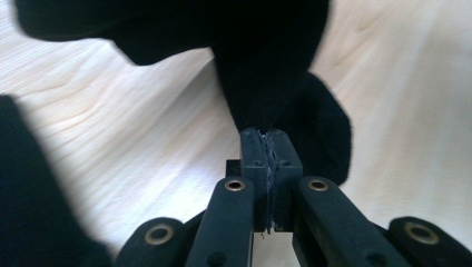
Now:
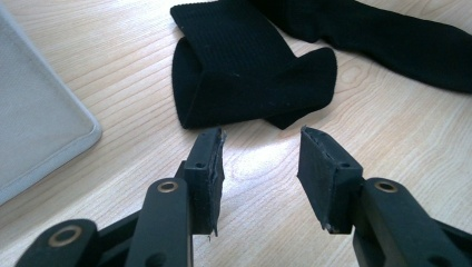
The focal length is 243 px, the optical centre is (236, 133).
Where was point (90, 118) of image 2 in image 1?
out of view
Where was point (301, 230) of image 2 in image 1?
out of view
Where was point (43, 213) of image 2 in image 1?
out of view
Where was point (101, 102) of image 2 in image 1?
out of view
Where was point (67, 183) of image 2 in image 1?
out of view
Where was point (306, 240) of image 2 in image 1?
out of view
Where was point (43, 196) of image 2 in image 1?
out of view
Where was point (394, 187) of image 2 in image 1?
on the gripper
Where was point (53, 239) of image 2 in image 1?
on the gripper
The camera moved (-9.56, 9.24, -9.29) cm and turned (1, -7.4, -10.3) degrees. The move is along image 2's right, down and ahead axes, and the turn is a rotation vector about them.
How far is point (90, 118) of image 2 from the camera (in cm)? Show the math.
Same point in image 1: out of view, so can't triangulate
Estimated depth: about 14.5 cm
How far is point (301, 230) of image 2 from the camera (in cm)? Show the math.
Same point in image 1: out of view, so can't triangulate
Estimated depth: about 13.1 cm
